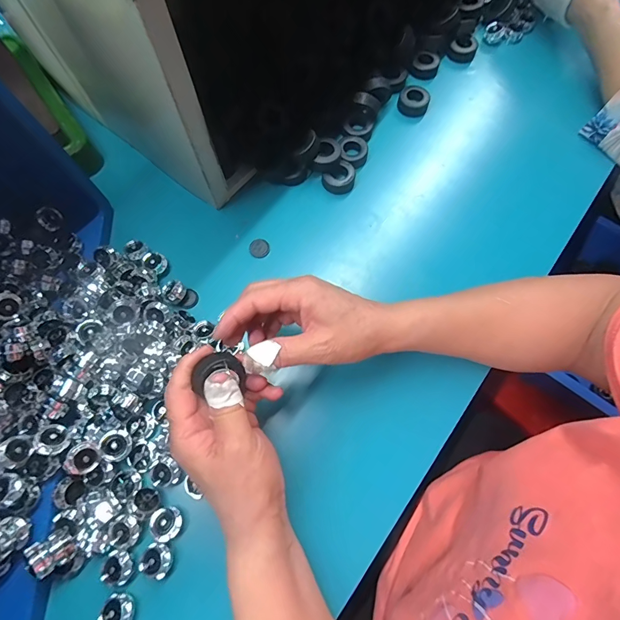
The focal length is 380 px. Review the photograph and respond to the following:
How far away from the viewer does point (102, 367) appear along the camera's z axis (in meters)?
0.33

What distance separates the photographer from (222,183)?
394 millimetres

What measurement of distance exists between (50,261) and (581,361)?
496mm

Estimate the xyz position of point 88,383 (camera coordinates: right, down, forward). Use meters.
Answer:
(-0.196, 0.065, 0.334)

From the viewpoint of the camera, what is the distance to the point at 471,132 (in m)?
0.47

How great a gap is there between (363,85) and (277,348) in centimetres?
34.7

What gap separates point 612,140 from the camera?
0.44 metres

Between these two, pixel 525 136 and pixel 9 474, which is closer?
pixel 9 474

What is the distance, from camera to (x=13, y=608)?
0.29 meters

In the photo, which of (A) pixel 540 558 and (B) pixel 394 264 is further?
(B) pixel 394 264

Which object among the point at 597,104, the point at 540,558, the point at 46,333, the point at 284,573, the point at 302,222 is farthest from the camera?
the point at 597,104

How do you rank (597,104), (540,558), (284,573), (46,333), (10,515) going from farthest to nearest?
1. (597,104)
2. (46,333)
3. (10,515)
4. (284,573)
5. (540,558)

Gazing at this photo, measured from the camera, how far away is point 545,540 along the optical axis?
8.74 inches

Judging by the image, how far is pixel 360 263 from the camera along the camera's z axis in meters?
0.40

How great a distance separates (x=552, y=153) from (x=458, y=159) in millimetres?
124

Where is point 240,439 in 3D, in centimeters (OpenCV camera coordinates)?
(-4.6, 8.7, 25.2)

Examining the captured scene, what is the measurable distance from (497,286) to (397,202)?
157 millimetres

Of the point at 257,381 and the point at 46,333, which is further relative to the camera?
the point at 46,333

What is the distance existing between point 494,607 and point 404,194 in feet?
1.22

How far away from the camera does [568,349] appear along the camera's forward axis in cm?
31.2

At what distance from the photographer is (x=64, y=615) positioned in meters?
0.29

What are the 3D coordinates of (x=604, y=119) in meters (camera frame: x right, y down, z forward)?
(0.341, -0.219, 0.435)

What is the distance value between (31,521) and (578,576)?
1.229 feet
